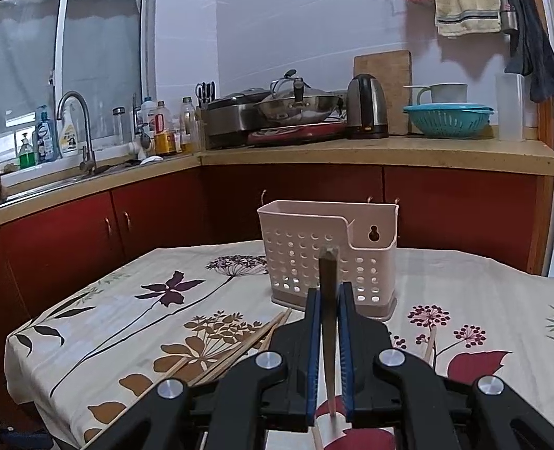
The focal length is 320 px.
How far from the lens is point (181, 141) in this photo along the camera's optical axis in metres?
1.397

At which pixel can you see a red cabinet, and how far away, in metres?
(65, 242), 0.815 metres

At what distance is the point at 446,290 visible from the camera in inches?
16.80

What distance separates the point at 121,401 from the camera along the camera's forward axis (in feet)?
0.959

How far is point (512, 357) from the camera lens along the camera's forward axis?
261mm

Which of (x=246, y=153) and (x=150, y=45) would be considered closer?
(x=246, y=153)

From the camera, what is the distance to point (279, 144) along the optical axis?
1.040 meters

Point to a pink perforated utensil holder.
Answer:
[297,249]

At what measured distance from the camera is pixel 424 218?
0.670 metres

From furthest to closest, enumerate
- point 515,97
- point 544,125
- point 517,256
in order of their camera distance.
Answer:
1. point 544,125
2. point 515,97
3. point 517,256

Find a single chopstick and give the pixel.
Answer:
(327,335)

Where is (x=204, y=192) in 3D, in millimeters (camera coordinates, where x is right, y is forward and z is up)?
(-280, 1200, 122)

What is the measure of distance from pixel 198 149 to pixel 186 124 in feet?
0.453

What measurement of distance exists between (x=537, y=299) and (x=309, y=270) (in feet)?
1.117

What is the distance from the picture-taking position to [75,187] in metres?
0.817

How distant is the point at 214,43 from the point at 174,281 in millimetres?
1687

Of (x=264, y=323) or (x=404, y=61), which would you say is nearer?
(x=264, y=323)

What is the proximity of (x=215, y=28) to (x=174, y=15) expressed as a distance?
306 mm

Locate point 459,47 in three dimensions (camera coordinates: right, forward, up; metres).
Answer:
(0.651, 0.902, 0.666)

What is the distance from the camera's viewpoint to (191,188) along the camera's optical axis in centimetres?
115.8
